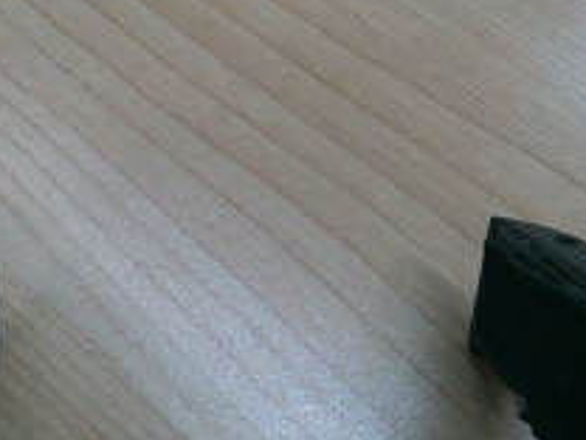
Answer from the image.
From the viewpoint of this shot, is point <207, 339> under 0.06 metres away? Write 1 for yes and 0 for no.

0

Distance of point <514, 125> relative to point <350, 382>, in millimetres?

I'd say 65 millimetres.

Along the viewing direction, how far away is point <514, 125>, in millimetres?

Looks like 133 millimetres.

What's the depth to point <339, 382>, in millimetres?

Roughly 102 millimetres from the viewpoint.

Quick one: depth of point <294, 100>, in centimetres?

The camera is 12.9 centimetres from point <294, 100>.

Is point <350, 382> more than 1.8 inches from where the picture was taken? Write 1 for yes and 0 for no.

1

